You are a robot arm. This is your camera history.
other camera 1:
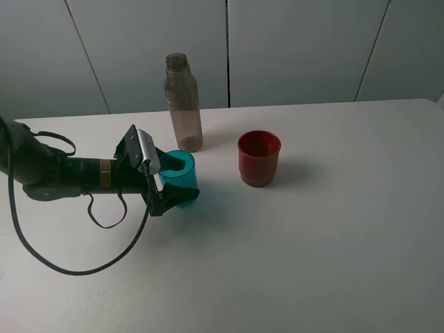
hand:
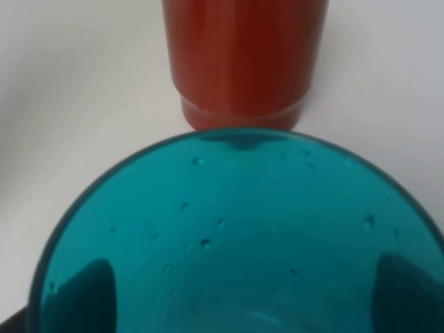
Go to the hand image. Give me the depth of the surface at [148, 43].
0.295 m

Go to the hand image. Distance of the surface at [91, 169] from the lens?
0.213 m

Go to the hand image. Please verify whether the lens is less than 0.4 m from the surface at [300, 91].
Yep

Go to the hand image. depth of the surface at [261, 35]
0.174 m

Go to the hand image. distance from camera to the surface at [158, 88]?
0.259 m

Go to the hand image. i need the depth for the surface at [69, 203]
0.198 m

